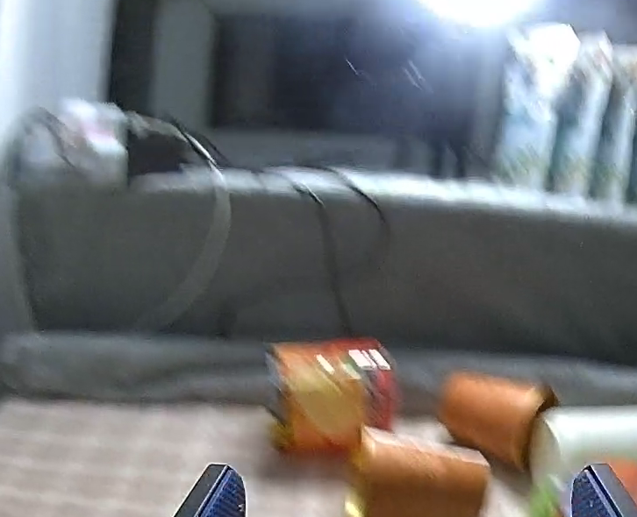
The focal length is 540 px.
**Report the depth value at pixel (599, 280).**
0.489 meters.

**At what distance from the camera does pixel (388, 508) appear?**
0.299 meters.

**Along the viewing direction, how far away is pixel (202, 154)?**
0.518 meters.

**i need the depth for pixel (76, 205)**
0.495 meters.

